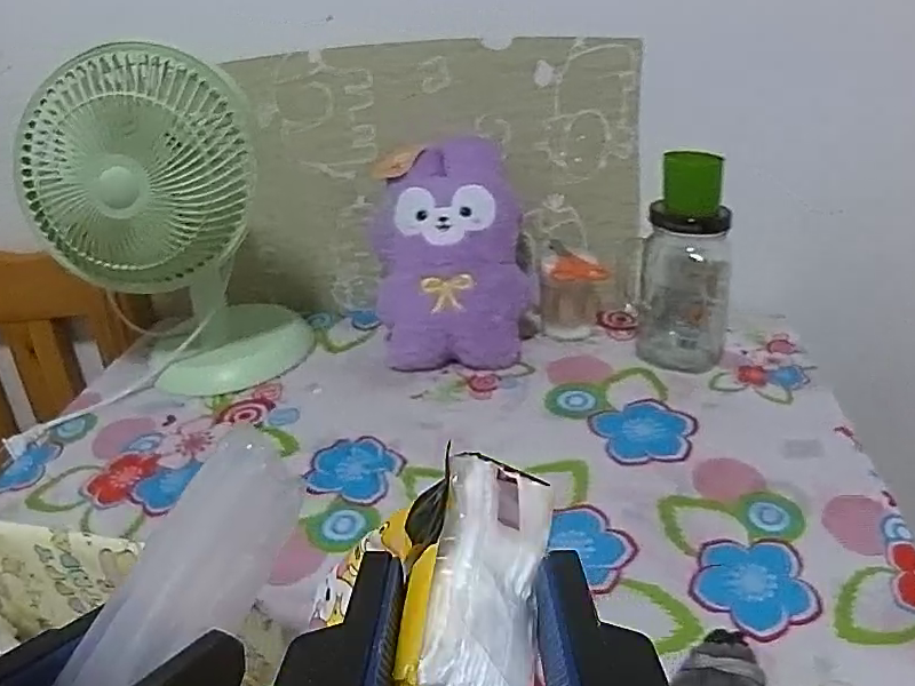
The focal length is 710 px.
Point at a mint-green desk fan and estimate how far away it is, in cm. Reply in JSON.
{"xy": [132, 146], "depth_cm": 47.1}
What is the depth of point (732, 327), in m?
0.683
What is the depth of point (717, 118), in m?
0.630
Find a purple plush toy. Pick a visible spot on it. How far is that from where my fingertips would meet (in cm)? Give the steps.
Where the fingertips would meet: pixel (471, 590), depth ≈ 12.9 cm
Purple plush toy: pixel (444, 233), depth ≈ 61.3 cm
Ahead = object depth − fingertip depth = 61.3 − 12.9 = 48.4 cm
Right of the fingertips ≈ -2.0 cm
Down from the fingertips ≈ -18.1 cm
Distance = √(ahead² + right² + down²) = √(48.4² + (-2.0)² + (-18.1)²) = 51.7 cm
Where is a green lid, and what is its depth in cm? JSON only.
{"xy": [691, 172], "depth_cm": 53.4}
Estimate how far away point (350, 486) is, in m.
0.491
